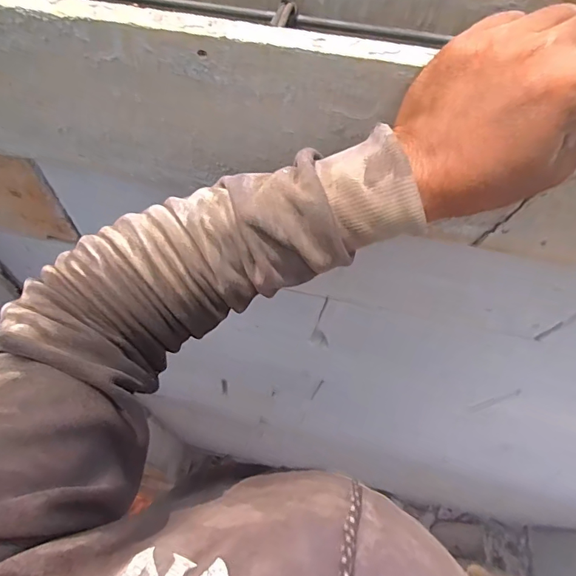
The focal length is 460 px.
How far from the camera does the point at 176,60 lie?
0.29 meters

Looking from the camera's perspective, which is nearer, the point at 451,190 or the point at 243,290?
the point at 451,190

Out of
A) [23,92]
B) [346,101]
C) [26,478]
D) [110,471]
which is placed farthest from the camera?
[23,92]

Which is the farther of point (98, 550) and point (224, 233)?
point (224, 233)

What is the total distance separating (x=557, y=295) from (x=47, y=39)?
20.70 inches

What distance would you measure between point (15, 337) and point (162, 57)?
0.20m

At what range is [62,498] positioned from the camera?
0.22 m

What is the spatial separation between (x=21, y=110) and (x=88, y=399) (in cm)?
25.3

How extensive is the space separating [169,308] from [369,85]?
194 mm

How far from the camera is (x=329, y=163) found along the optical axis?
0.28 m

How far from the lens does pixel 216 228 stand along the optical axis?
285 millimetres

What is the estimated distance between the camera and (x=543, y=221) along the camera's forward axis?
1.238 ft

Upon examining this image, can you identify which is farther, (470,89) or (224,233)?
(224,233)

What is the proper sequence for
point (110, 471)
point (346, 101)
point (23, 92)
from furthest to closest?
1. point (23, 92)
2. point (346, 101)
3. point (110, 471)

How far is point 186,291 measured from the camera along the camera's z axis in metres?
0.30

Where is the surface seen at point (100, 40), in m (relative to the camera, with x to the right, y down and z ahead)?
(-0.124, -0.163, 0.288)

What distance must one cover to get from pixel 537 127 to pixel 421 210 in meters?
0.07

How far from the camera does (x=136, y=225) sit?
0.30 m

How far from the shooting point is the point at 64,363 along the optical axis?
262 mm

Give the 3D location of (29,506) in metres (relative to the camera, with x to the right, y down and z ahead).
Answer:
(-0.116, 0.097, 0.203)

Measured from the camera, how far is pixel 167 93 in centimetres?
31.7

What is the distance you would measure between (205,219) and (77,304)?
9.9 cm

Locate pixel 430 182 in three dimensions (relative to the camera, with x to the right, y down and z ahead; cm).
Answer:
(7.7, -5.9, 25.9)
